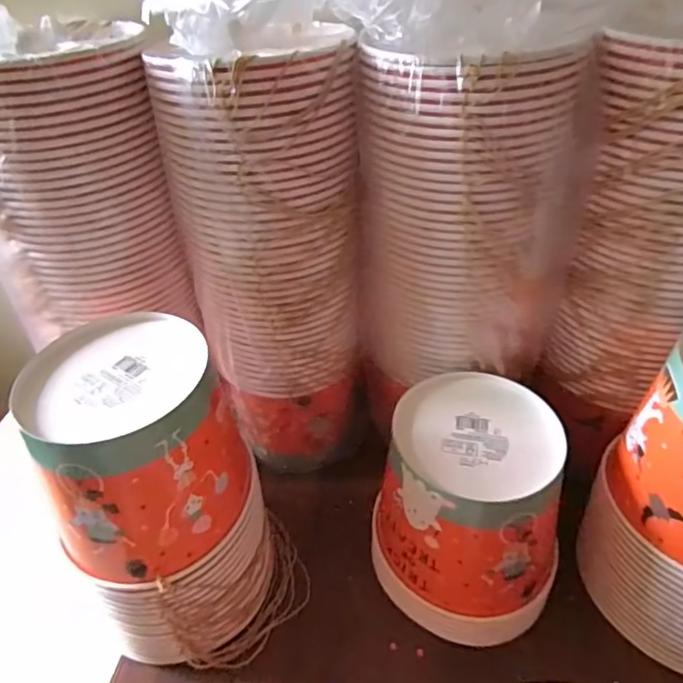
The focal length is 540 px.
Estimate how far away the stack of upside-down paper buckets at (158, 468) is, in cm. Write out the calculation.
Endpoints: (86, 324), (239, 668)
Physical size ≈ 30.9 cm
Size in pixels = √((239 − 86)² + (668 − 324)²) = 376 px
Depth = focal length × physical size / size in pixels = 540 × 30.9 / 376 = 44.4 cm
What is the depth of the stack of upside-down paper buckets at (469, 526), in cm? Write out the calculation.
Endpoints: (469, 371), (469, 647)
Physical size ≈ 23.6 cm
Size in pixels = 647 − 371 = 276 px
Depth = focal length × physical size / size in pixels = 540 × 23.6 / 276 = 46.2 cm
